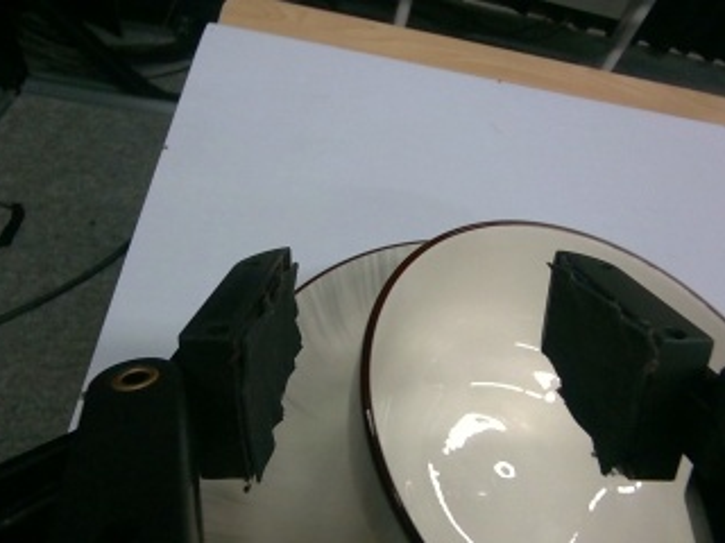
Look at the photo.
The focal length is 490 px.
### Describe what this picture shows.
Two dark gripper fingers are held over a pair of overlapping cream-coloured dishes with dark brown rims on a white surface.

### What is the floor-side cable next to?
The left side of the table

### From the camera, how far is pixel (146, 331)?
Around 176 mm.

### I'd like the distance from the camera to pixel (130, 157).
Around 1100 mm.

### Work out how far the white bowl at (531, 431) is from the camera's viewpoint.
Around 174 mm.

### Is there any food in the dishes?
No, there is no food in them.

